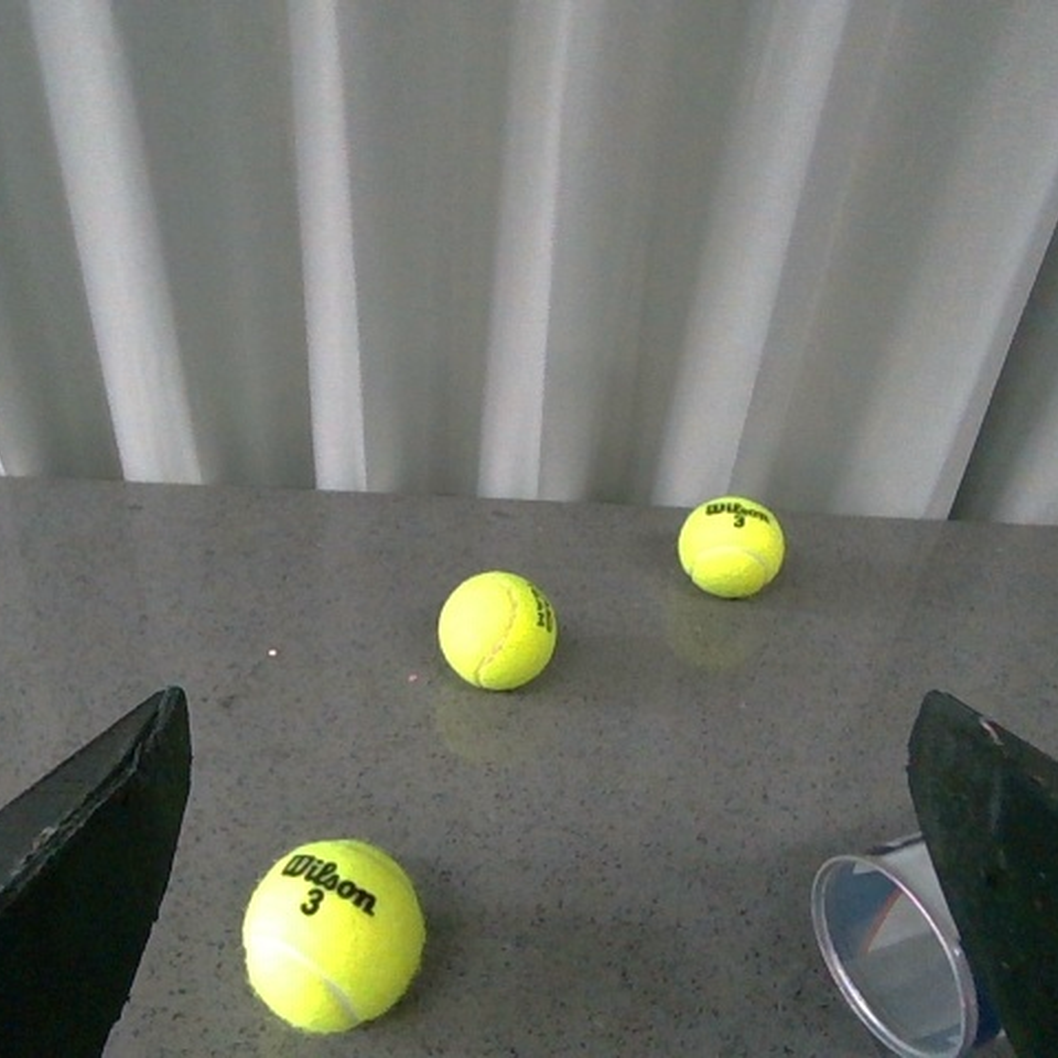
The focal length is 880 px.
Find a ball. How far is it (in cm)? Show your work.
Location: (333, 924)
Edges: (246, 947), (423, 925)
Span in the image = sqrt((423 - 246)^2 + (947 - 925)^2) = 178 px
Physical span ≈ 6.6 cm
Depth = focal length * physical span / span in the image = 880 * 6.6 / 178 = 32.6 cm
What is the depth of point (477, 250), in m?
0.62
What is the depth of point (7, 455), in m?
0.70
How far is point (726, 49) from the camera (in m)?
0.55
